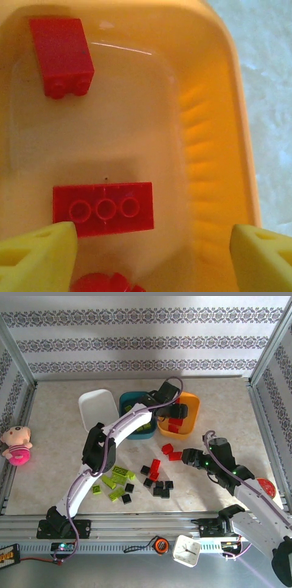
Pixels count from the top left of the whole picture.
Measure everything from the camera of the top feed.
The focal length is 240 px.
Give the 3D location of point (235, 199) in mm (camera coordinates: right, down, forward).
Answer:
(60, 36, 159)

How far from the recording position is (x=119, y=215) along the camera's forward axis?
0.155m

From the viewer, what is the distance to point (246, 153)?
15.2 centimetres

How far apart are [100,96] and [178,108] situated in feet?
0.221

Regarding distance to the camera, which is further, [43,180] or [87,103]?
[87,103]

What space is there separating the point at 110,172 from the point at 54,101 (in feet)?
0.213

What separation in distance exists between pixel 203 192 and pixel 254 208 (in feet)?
0.152

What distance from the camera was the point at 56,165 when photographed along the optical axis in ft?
0.544

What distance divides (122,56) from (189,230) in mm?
153

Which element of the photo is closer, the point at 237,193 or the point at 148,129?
the point at 237,193

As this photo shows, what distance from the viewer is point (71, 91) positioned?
16.9 cm

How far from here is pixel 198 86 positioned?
0.191 metres

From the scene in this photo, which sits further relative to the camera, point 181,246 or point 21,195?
point 181,246

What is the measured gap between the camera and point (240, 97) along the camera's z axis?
0.518ft

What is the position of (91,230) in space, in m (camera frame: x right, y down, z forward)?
(-0.033, 0.051, 0.146)

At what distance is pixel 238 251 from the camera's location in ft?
0.279

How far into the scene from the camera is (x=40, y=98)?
16.9 centimetres
